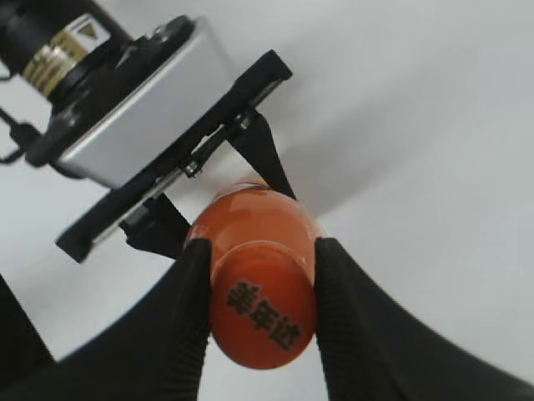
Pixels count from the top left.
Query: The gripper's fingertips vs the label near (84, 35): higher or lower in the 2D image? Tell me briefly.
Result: The gripper's fingertips are lower in the 2D image.
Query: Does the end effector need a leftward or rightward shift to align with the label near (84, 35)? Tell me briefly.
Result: To bring the tool in line with the label near (84, 35), nudge it left.
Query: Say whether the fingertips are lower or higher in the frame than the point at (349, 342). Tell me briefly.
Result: The fingertips are higher in the frame.
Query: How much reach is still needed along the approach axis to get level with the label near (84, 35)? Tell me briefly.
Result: The approach-axis offset between the TCP and the label near (84, 35) is 107 mm.
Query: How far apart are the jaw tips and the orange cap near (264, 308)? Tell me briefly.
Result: Distance from the claw tips to the orange cap near (264, 308) is estimated at 18 mm.
